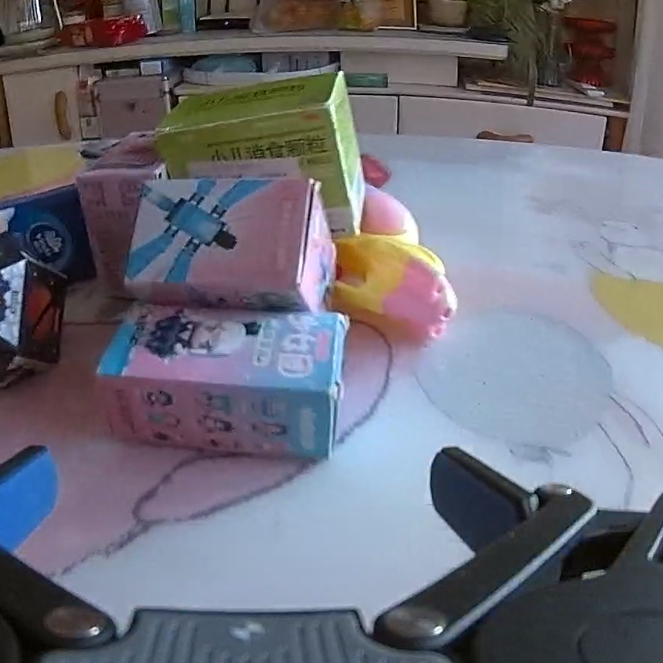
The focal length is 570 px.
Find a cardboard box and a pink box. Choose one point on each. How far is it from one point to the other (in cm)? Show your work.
Cardboard box: pixel (217, 381), depth ~ 18.9 cm
Pink box: pixel (251, 241), depth ~ 21.5 cm
Difference across the image ~ 5.2 cm
Depth difference = 21.5 - 18.9 = 2.6 cm
Distance = sqrt(difference across the image**2 + depth difference**2) = sqrt(5.2**2 + 2.6**2) = 5.8 cm
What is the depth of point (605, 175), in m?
0.399
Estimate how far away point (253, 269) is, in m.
0.212
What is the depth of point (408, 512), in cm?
17.2
